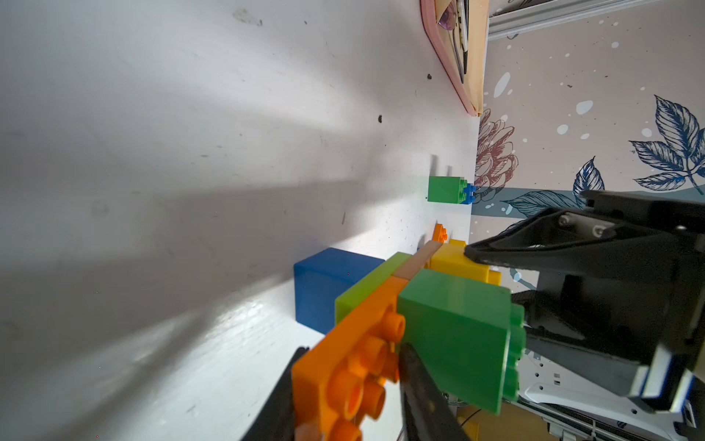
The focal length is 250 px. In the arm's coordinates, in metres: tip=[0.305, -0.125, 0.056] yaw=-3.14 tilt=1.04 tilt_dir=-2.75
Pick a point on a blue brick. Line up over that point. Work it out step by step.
Blue brick: pixel (327, 286)
Where the gripper would land: (351, 355)
Offset right in the picture ≈ 0.020 m (measured in the arm's xy plane; from this camera angle, the point appears left of the landing spot)
Offset up in the picture ≈ 0.014 m
Picture right, in the arm's axes = (cos(yaw), sin(yaw)) = (cos(-3.14), sin(-3.14)) = (-1.000, -0.002)
Picture up, in the arm's axes = (-sin(yaw), cos(yaw)) = (0.002, -1.000)
Move = offset right × picture right + offset up × picture up = 0.020 × (-1.000, -0.002) + 0.014 × (0.002, -1.000) = (-0.020, -0.014) m
Goal = tip + move = (0.305, -0.125) + (-0.020, -0.014) = (0.285, -0.139) m
Length of the move = √((-0.020)² + (-0.014)²) = 0.024 m
Lined up to begin with (within 0.02 m)? 0.024 ≥ 0.02, so no
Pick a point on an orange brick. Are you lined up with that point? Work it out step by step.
Orange brick: pixel (343, 374)
Where the gripper would land: (351, 355)
Offset right in the picture ≈ -0.024 m
Offset up in the picture ≈ 0.014 m (measured in the arm's xy plane; from this camera angle, the point appears below the landing spot)
Picture right, in the arm's axes = (cos(yaw), sin(yaw)) = (cos(-3.14), sin(-3.14)) = (-1.000, -0.002)
Picture up, in the arm's axes = (-sin(yaw), cos(yaw)) = (0.002, -1.000)
Move = offset right × picture right + offset up × picture up = -0.024 × (-1.000, -0.002) + 0.014 × (0.002, -1.000) = (0.024, -0.014) m
Goal = tip + move = (0.305, -0.125) + (0.024, -0.014) = (0.329, -0.139) m
Length of the move = √(0.024² + (-0.014)²) = 0.028 m
Lined up (within 0.02 m)? 0.028 ≥ 0.02, so no
